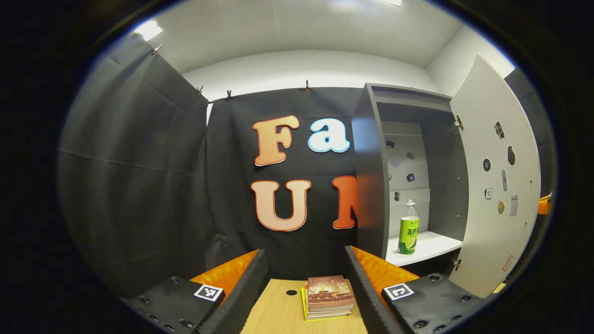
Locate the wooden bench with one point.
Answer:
(284,323)

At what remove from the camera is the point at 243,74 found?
156.9 cm

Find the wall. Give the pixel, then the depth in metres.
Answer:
(306, 68), 1.534 metres

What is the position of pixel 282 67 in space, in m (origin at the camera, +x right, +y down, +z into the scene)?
(-0.177, -1.253, 1.545)

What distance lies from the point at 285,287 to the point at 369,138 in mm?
968

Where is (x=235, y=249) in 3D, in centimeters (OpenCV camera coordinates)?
(-38.1, 56.5, 85.4)

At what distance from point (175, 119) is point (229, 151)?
0.431 m

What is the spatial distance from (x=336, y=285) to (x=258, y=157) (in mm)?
876

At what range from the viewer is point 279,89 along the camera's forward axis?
1.083 metres

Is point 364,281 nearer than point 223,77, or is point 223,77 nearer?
point 364,281

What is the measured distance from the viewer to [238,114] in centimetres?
105.5

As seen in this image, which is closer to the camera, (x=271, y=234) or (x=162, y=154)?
(x=162, y=154)

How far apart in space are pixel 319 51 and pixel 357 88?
3.772 feet

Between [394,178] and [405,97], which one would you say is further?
[394,178]

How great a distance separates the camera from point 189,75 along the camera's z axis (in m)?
1.679

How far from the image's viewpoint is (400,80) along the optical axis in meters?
1.485

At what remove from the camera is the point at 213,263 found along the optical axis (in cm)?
69.6

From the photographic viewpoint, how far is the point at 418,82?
1476mm

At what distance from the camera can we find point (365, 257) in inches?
4.33

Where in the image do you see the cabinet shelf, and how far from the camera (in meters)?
(430, 243), 0.418 meters
